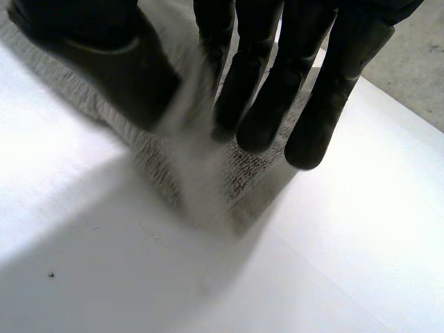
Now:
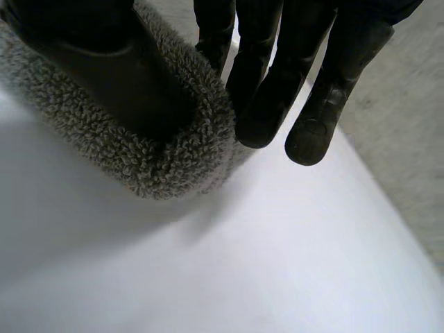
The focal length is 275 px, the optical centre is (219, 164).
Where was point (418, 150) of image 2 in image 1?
[401, 32]
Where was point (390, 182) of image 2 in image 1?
[384, 76]
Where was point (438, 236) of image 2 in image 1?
out of view
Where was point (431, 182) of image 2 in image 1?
[426, 59]
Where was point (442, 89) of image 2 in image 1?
out of view
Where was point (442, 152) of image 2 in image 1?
[426, 22]
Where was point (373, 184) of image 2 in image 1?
[366, 84]
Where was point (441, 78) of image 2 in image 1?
out of view
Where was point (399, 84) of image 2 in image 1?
out of view
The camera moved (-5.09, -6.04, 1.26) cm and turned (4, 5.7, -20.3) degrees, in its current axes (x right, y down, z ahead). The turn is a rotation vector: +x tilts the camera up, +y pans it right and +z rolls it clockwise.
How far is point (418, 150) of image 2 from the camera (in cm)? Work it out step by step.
Same point in image 1: (401, 32)
Lens distortion: small
With the camera's turn undone = (401, 32) rotated by (-4, -5.7, 20.3) degrees = (389, 122)
Shift in x = 389 - 418 = -29 px
Pixels from centre = 389 - 219 = 170 px
Depth = (focal length · move right - pixels from centre · move ahead) / shift = (275 · (-5.09) - 170 · 1.26) / (-29) = (-1399.75 - 214.2) / (-29) = -1613.95 / (-29) = 55.7 cm
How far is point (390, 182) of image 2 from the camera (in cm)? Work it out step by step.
Same point in image 1: (384, 76)
Lens distortion: small
With the camera's turn undone = (384, 76) rotated by (-4, -5.7, 20.3) degrees = (363, 154)
Shift in y = 154 - 182 = -28 px
Pixels from centre = 154 - 164 = -10 px
Depth = (focal length · move down - pixels from centre · move ahead) / shift = (275 · (-6.04) - (-10) · 1.26) / (-28) = (-1661 - (-12.6)) / (-28) = -1648.4 / (-28) = 58.9 cm
